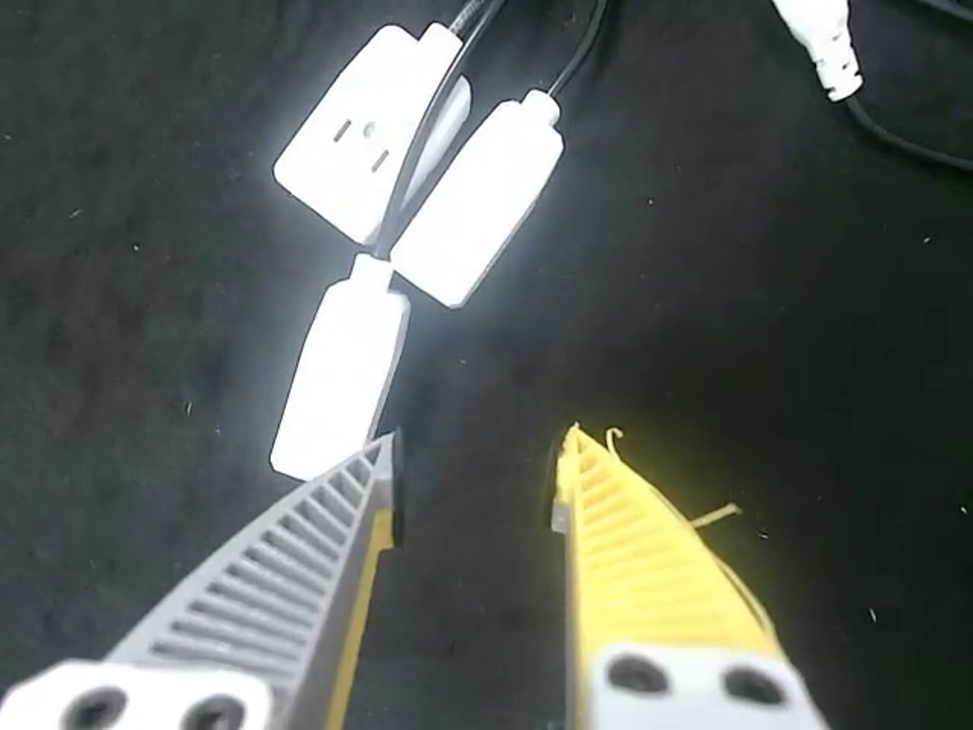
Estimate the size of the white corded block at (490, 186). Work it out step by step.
Actual size ~ 5.3 cm
Edges: (421, 288), (551, 99)
Size in the image = sqrt((551 - 421)**2 + (288 - 99)**2) = 229 px
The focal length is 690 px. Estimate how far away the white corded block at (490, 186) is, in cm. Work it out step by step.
Distance = focal length * actual size / size in the image = 690 * 5.3 / 229 = 16.0 cm
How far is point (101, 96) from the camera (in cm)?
19.0
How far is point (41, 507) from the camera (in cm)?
19.7
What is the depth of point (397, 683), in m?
0.193
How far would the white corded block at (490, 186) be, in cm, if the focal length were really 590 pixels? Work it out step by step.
Distance = focal length * actual size / size in the image = 590 * 5.3 / 229 = 13.7 cm
